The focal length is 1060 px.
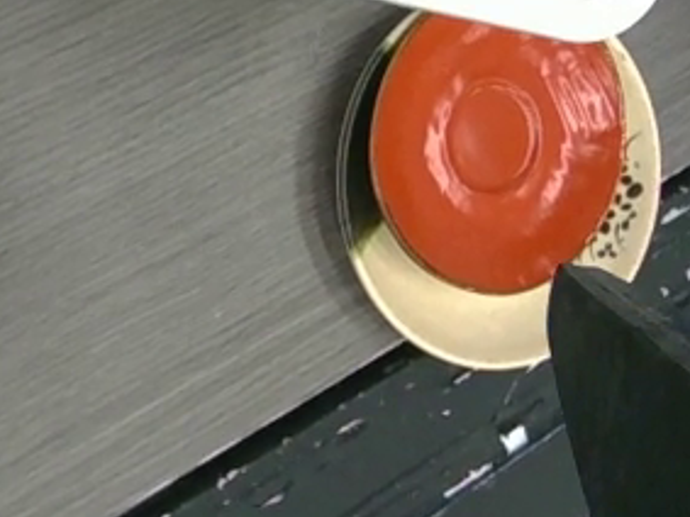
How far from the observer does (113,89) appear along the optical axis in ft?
1.174

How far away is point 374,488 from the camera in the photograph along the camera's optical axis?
42.6 cm

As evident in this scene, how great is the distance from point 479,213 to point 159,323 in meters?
0.129

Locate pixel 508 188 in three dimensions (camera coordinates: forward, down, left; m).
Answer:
(0.418, -0.028, -0.063)

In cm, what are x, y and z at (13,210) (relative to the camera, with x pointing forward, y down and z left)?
(34.7, -1.6, 11.2)

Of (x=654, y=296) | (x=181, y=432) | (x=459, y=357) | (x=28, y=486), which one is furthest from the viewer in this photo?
(x=654, y=296)

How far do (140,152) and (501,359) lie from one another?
0.165 metres

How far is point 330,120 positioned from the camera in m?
0.399

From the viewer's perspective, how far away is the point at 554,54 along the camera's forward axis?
0.417m

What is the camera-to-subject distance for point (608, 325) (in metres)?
0.127

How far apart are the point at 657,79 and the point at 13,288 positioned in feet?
0.953

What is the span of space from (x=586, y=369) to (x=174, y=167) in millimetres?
256

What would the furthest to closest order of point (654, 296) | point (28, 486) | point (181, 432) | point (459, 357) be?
1. point (654, 296)
2. point (459, 357)
3. point (181, 432)
4. point (28, 486)

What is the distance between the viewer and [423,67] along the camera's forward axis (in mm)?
390

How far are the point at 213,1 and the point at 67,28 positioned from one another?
0.055 m

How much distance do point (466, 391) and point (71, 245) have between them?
0.175 metres

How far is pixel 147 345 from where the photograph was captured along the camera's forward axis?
0.376 meters

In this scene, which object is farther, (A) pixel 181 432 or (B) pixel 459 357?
(B) pixel 459 357

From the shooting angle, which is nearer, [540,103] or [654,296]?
[540,103]

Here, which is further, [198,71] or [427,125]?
[427,125]

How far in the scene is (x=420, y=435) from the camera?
1.421ft

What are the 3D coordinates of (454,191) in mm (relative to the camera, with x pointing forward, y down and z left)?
(406, -26, -41)

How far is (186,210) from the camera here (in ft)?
1.235
